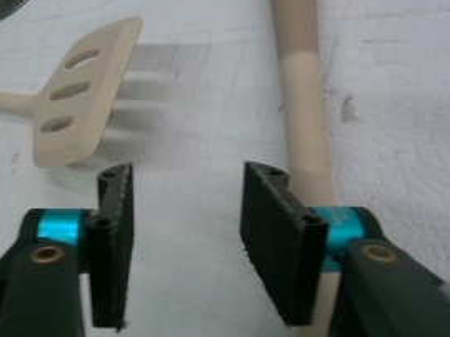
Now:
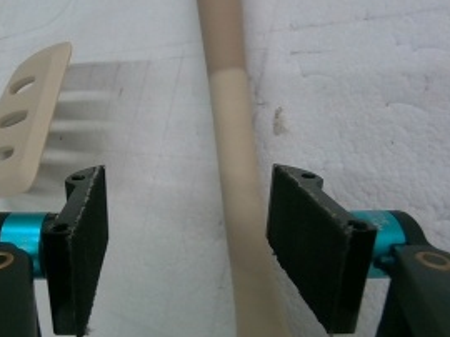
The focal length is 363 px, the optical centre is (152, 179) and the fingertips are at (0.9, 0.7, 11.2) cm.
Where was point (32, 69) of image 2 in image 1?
[95, 43]
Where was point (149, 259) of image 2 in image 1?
[199, 238]
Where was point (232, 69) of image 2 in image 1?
[302, 54]
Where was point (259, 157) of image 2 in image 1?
[325, 143]
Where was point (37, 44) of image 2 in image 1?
[91, 24]
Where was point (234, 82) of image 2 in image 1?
[303, 67]
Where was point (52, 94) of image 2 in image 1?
[120, 65]
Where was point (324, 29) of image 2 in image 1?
[402, 18]
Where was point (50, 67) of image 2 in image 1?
[119, 40]
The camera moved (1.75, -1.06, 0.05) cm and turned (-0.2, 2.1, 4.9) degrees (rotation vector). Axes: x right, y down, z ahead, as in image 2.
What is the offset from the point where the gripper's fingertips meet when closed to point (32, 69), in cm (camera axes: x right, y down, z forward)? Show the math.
Same point in image 1: (95, 43)
Lens distortion: small
With the camera's turn undone = (95, 43) rotated by (0.2, -2.1, -4.9) degrees = (70, 47)
Shift in x = 70 - 32 = 38 px
Pixels from centre = 70 - 152 = -82 px
Depth = (focal length * move right - pixels from centre * move ahead) / shift = (363 * 1.75 - (-82) * 0.05) / 38 = (635.25 - (-4.1)) / 38 = 639.35 / 38 = 16.8 cm
Right of the camera = (x - centre x) * depth / focal length = (32 - 152) * 16.8 / 363 = -5.6 cm
Down from the camera = (y - centre y) * depth / focal length = (69 - 179) * 16.8 / 363 = -5.1 cm
Offset = (right, down, depth) - fingertips = (-5.6, -5.1, 16.8) - (0.9, 0.7, 11.2) = (-6.5, -5.8, 5.6) cm
Between the fingers? no
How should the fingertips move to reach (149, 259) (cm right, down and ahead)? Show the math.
Same point in image 1: (199, 238)
Lens distortion: small
With the camera's turn undone = (199, 238) rotated by (0.2, -2.1, -4.9) degrees = (190, 233)
Shift in x = 190 - 149 = 41 px
Pixels from centre = 190 - 152 = 38 px
Depth = (focal length * move right - pixels from centre * move ahead) / shift = (363 * 1.75 - 38 * 0.05) / 41 = (635.25 - 1.9) / 41 = 633.35 / 41 = 15.4 cm
Right of the camera = (x - centre x) * depth / focal length = (149 - 152) * 15.4 / 363 = -0.1 cm
Down from the camera = (y - centre y) * depth / focal length = (259 - 179) * 15.4 / 363 = 3.4 cm
Offset = (right, down, depth) - fingertips = (-0.1, 3.4, 15.4) - (0.9, 0.7, 11.2) = (-1.0, 2.7, 4.2) cm
Between the fingers? no
